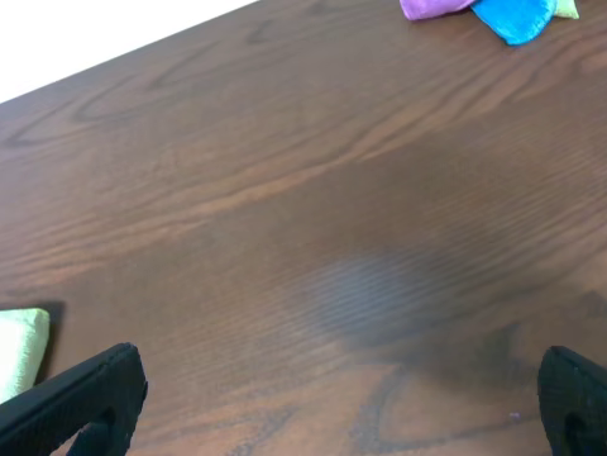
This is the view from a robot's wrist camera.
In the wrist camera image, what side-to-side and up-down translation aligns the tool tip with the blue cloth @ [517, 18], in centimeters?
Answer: 18.4 centimetres to the right, 9.1 centimetres up
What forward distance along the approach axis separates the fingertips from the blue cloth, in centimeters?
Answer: 39.7 centimetres
